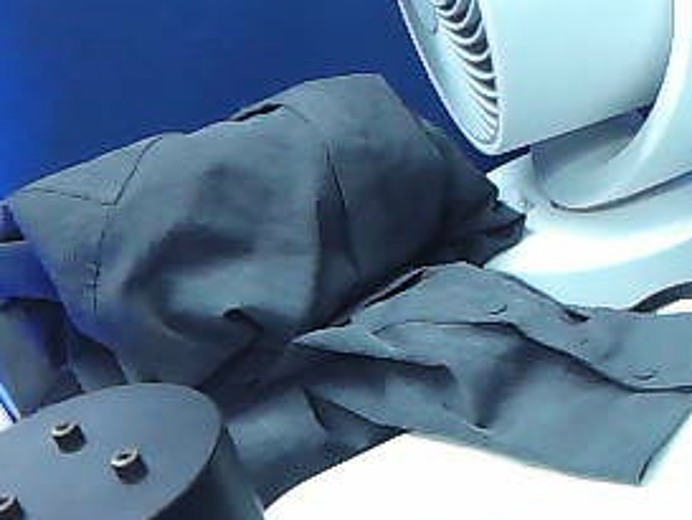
> what is distance of the spot at pixel (313,120) to the camera
583 millimetres
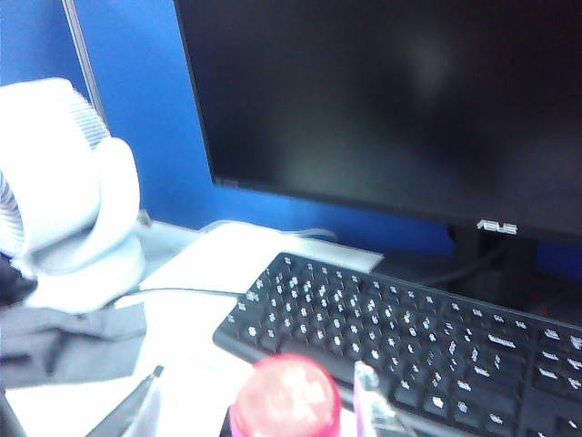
> what is distance of the spot at pixel (292,70) to the camera
373 millimetres
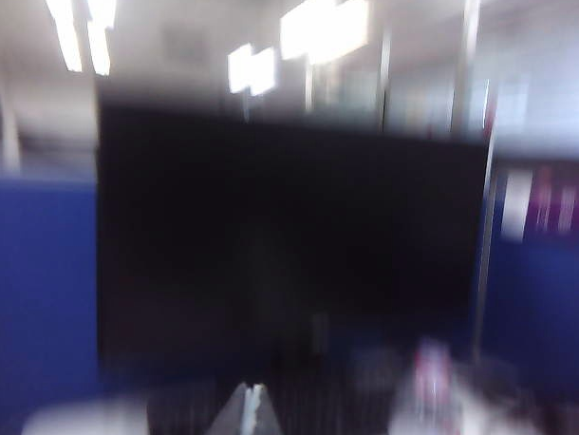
> what is distance of the bottle at (430,387) to the camera
728 millimetres
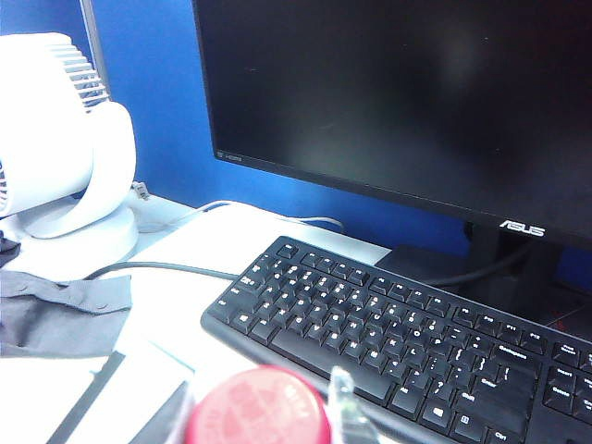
> what is distance of the spot at pixel (129,144) to the camera
523 millimetres
